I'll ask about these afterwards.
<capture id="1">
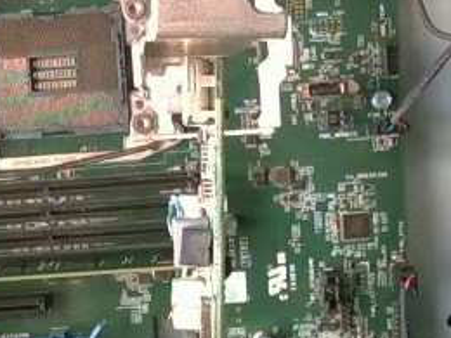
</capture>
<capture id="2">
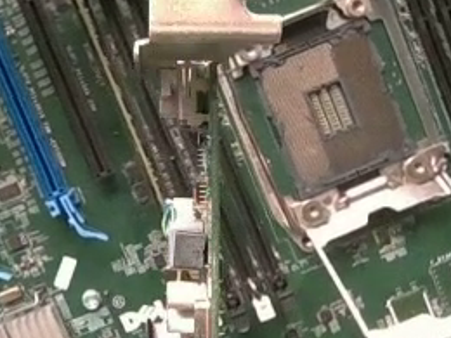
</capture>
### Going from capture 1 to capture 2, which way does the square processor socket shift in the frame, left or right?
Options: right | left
right

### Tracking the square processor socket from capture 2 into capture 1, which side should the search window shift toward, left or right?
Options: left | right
left

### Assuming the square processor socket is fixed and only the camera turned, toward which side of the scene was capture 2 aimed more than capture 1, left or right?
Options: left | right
left

